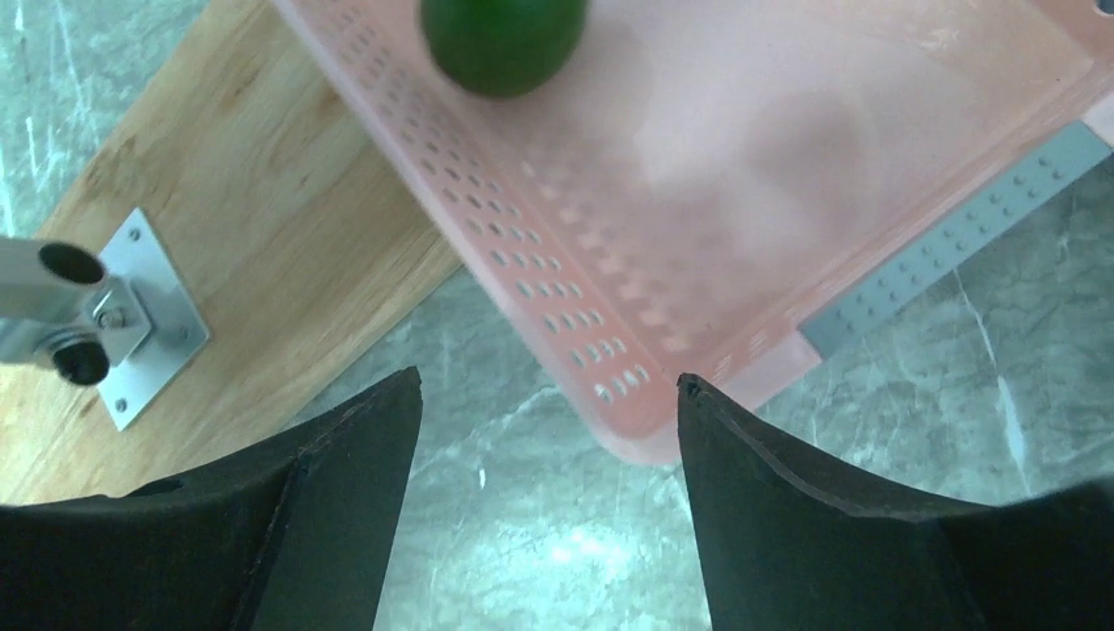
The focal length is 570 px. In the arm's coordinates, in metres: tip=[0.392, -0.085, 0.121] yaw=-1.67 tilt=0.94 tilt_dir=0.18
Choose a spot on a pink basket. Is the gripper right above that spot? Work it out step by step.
Pink basket: at (666, 200)
Going straight down, the gripper lands at: (591, 373)
Offset right in the image ~ 0.010 m
Offset up in the image ~ 0.068 m
Image right, in the arm's axes = (cos(yaw), sin(yaw)) = (cos(-1.67), sin(-1.67)) = (-0.099, -0.995)
Image up, in the arm's axes = (-sin(yaw), cos(yaw)) = (0.995, -0.099)
Move = offset right * image right + offset up * image up = 0.010 * (-0.099, -0.995) + 0.068 * (0.995, -0.099) = (0.067, -0.017) m
Goal = tip + move = (0.392, -0.085) + (0.067, -0.017) = (0.459, -0.102) m
Length of the move = sqrt(0.067**2 + (-0.017)**2) = 0.069 m
Lined up (within 0.02 m)? 0.069 >= 0.02, so no
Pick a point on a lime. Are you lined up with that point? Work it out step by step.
Lime: at (501, 42)
Going straight down, the gripper lands at: (591, 373)
Offset right in the image ~ -0.039 m
Offset up in the image ~ 0.120 m
Image right, in the arm's axes = (cos(yaw), sin(yaw)) = (cos(-1.67), sin(-1.67)) = (-0.099, -0.995)
Image up, in the arm's axes = (-sin(yaw), cos(yaw)) = (0.995, -0.099)
Move = offset right * image right + offset up * image up = -0.039 * (-0.099, -0.995) + 0.120 * (0.995, -0.099) = (0.123, 0.027) m
Goal = tip + move = (0.392, -0.085) + (0.123, 0.027) = (0.515, -0.058) m
Length of the move = sqrt(0.123**2 + 0.027**2) = 0.126 m
Lined up (within 0.02 m)? 0.126 >= 0.02, so no
